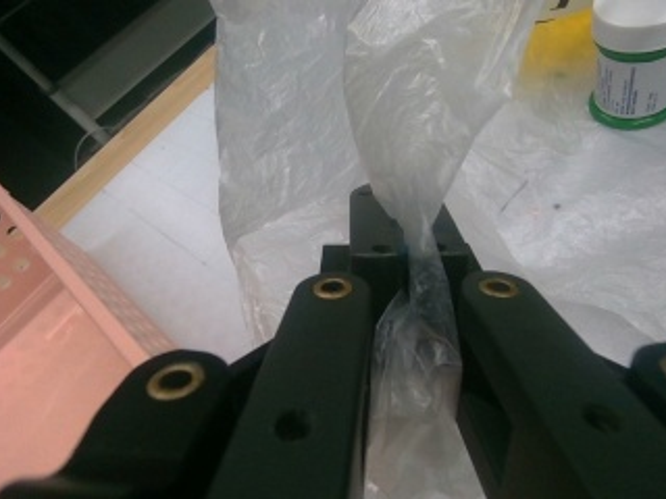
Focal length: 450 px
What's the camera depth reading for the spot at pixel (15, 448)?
0.25 meters
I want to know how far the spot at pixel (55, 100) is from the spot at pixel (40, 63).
0.10 meters
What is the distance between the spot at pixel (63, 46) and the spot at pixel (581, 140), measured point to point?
1.58 meters
